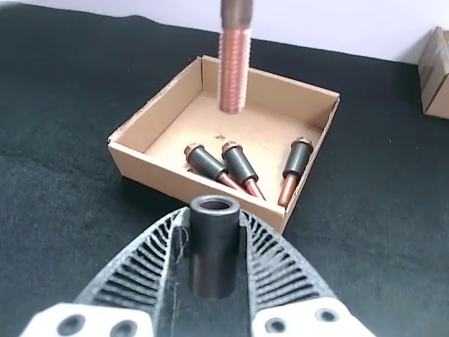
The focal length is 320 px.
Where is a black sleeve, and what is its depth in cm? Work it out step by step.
Location: (214, 253)
Edges: (215, 195), (215, 299)
Apparent span = 299 − 195 = 104 px
Physical span ≈ 4.1 cm
Distance from the camera = focal length × physical span / apparent span = 320 × 4.1 / 104 = 12.6 cm
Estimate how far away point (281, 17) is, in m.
0.43
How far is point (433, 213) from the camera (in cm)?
26.8
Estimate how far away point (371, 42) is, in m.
0.41
